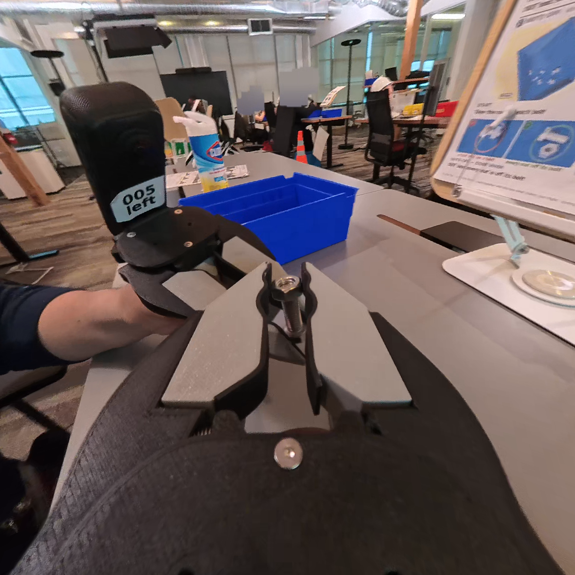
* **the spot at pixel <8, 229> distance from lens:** 313.5 cm
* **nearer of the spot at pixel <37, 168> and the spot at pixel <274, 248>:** the spot at pixel <274, 248>
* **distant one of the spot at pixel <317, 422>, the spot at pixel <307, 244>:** the spot at pixel <307, 244>
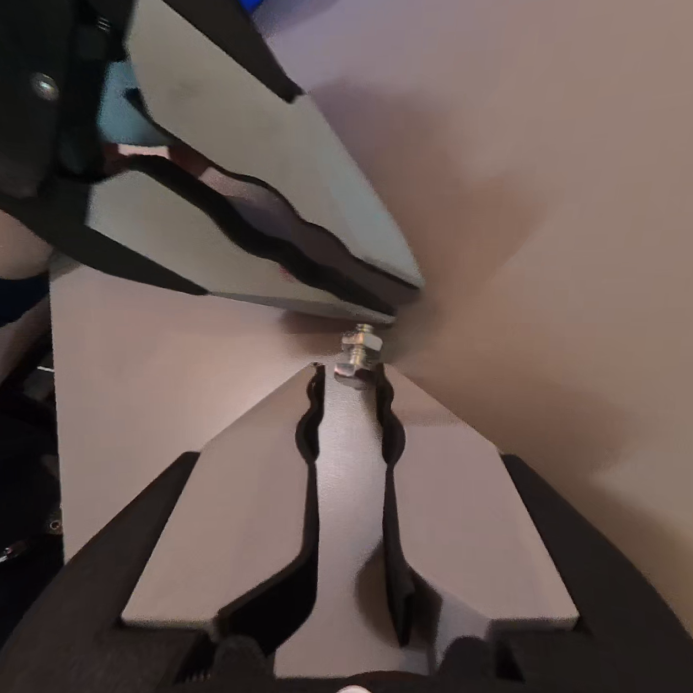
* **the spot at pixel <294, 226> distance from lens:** 21.4 cm
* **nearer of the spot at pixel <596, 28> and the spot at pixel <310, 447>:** the spot at pixel <310, 447>
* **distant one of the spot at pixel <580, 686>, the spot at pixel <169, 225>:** the spot at pixel <169, 225>
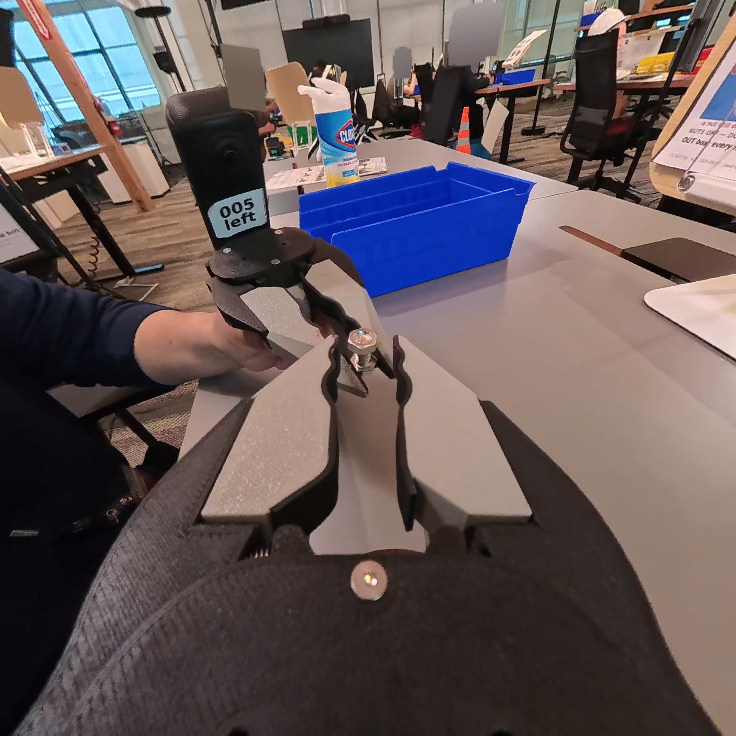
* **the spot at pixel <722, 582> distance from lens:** 17.0 cm
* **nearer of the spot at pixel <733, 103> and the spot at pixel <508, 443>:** the spot at pixel <508, 443>
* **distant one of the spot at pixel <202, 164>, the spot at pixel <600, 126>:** the spot at pixel <600, 126>
